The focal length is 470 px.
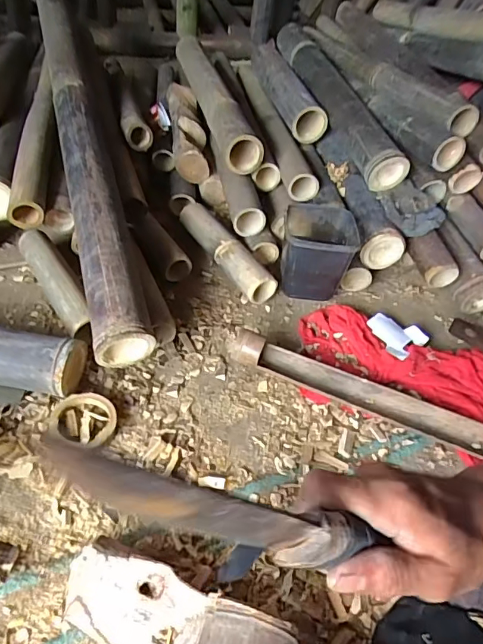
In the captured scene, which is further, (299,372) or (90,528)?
(299,372)

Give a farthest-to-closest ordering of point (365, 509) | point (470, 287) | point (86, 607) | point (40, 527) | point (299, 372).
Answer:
point (470, 287)
point (299, 372)
point (40, 527)
point (86, 607)
point (365, 509)

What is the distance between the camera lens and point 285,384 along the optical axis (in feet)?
2.18

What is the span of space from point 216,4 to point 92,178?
1532 millimetres

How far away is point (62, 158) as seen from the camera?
2.497 feet

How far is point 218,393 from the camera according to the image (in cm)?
65.0

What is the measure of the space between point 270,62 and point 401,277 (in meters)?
0.63

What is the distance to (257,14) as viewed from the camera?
5.195 feet

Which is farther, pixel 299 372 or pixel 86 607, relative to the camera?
pixel 299 372

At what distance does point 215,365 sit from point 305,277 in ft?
0.65

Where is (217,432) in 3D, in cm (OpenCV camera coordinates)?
(-3.1, 14.2, 61.1)

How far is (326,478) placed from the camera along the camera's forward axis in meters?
0.28

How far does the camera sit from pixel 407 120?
2.780ft

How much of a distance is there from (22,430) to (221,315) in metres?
0.33

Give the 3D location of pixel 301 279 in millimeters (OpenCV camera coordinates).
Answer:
(94, -67, 744)

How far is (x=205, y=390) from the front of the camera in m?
0.65

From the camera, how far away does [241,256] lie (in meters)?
0.77

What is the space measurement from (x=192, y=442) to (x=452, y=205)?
0.63m

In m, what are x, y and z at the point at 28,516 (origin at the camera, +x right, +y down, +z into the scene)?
(-0.230, 0.210, 0.509)

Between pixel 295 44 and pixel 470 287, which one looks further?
pixel 295 44

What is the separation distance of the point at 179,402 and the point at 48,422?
6.47 inches

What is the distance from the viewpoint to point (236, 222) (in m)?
0.78

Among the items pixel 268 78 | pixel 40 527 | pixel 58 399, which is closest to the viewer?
pixel 40 527
